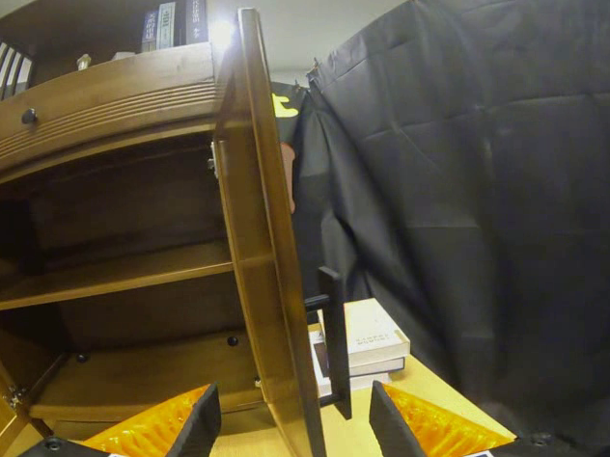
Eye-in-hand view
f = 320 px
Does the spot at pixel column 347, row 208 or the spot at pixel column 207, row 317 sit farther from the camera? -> spot at pixel column 347, row 208
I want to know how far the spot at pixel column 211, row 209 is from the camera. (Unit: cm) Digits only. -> 67.6
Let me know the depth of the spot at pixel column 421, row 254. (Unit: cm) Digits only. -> 102.9
